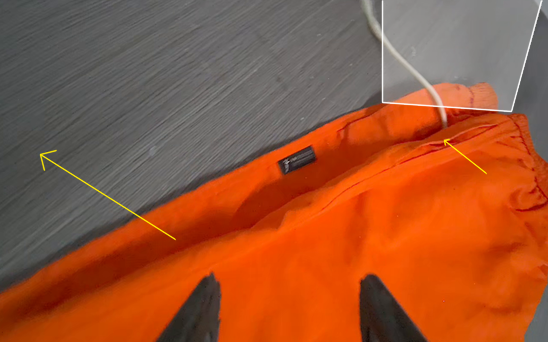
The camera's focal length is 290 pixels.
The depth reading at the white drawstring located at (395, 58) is 33 cm.
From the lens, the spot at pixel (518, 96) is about 40 cm away.
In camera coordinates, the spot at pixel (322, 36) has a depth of 30 cm.
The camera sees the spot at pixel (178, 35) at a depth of 25 cm.
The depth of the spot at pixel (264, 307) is 24 cm.
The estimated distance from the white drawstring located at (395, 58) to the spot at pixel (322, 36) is 10 cm.
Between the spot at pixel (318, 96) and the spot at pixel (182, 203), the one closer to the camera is the spot at pixel (182, 203).
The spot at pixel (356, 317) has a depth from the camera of 26 cm.
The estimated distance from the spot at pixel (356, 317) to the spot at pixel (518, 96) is 39 cm.
